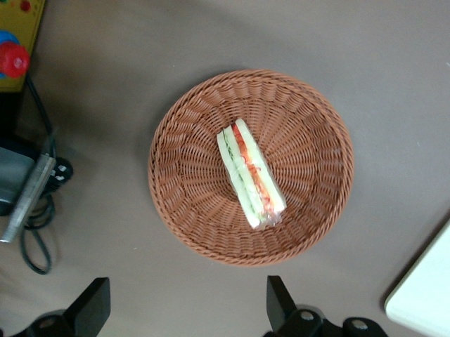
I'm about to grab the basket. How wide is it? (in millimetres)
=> 288
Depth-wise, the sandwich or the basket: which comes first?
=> sandwich
